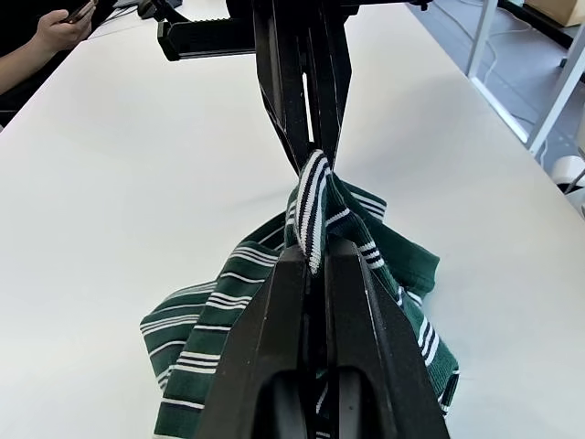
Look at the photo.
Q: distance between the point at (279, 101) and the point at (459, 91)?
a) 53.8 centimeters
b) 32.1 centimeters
b)
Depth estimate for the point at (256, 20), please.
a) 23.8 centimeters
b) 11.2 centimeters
b)
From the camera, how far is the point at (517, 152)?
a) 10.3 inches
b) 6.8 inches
a)
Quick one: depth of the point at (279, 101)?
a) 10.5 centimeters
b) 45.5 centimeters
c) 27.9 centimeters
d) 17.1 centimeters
a)
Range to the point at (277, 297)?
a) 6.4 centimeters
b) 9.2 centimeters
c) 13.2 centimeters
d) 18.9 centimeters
a)
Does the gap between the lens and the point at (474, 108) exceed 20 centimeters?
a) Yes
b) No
a)
